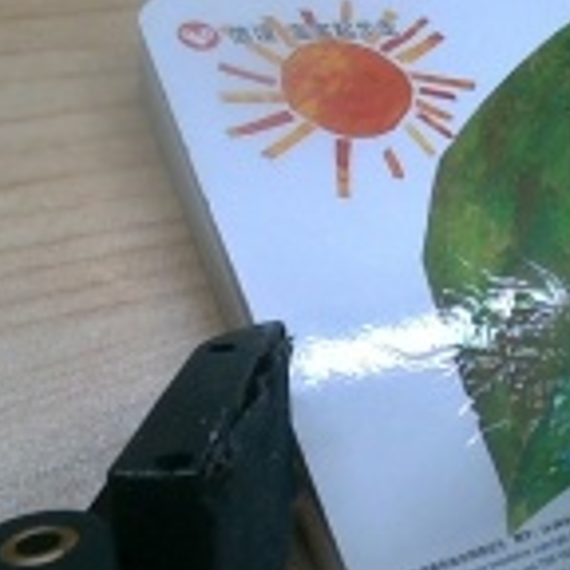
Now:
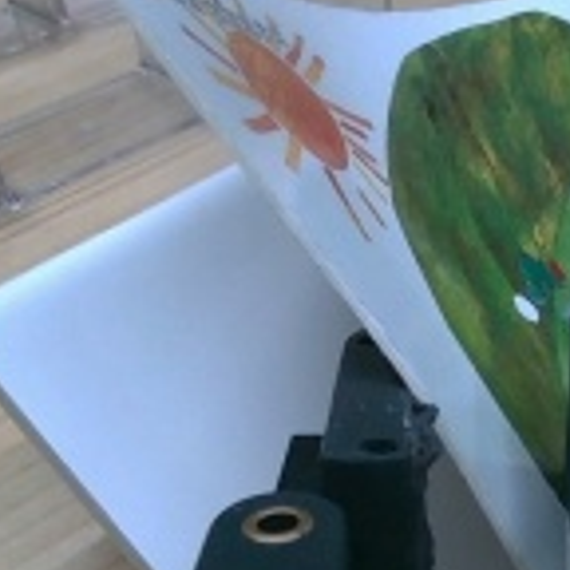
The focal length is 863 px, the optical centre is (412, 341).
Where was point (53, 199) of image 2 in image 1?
out of view
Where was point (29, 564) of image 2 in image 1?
[130, 174]
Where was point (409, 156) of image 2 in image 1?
moved
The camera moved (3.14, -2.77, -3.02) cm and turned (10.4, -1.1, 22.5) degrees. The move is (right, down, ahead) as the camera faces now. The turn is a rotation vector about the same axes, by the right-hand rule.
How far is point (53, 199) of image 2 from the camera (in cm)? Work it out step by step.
Match in image 1: out of view, so can't triangulate
Depth ≈ 26.3 cm
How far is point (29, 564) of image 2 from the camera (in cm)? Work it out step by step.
Match in image 1: (130, 174)
Lens distortion: small
Corrected for the turn = (130, 174) rotated by (-10.4, 1.1, -22.5) degrees = (138, 444)
Parallax in y = 444 - 564 = -120 px
Pixels from centre = 444 - 341 = 103 px
Depth = (focal length × move down - pixels from centre × move ahead) / parallax = (863 × (-2.77) - 103 × (-3.02)) / (-120) = (-2390.51 - (-311.06)) / (-120) = -2079.45 / (-120) = 17.3 cm
